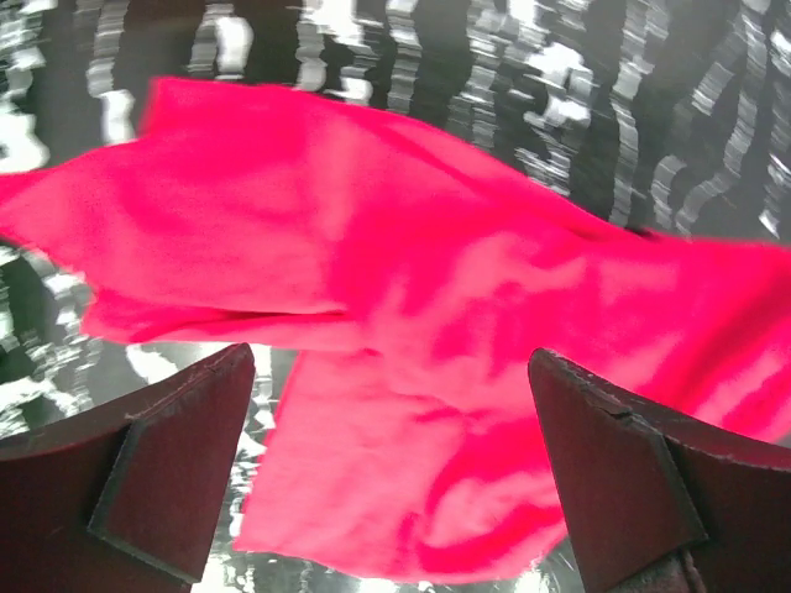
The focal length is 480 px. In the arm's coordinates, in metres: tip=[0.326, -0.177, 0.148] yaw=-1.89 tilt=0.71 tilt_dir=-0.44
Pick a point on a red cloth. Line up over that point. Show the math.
Red cloth: pixel (270, 215)
Where the gripper would land: (372, 306)
Gap right in the picture ~ -0.054 m
Gap up in the picture ~ 0.046 m
Picture right, in the arm's axes = (cos(yaw), sin(yaw)) = (cos(-1.89), sin(-1.89)) = (-0.314, -0.949)
Picture up, in the arm's axes = (-sin(yaw), cos(yaw)) = (0.949, -0.314)
Move = gap right * picture right + gap up * picture up = -0.054 * (-0.314, -0.949) + 0.046 * (0.949, -0.314) = (0.061, 0.037) m
New position = tip + move = (0.326, -0.177) + (0.061, 0.037) = (0.387, -0.140) m
Distance to move = sqrt(0.061**2 + 0.037**2) = 0.071 m
Lined up to begin with (within 0.02 m)? 0.071 >= 0.02, so no
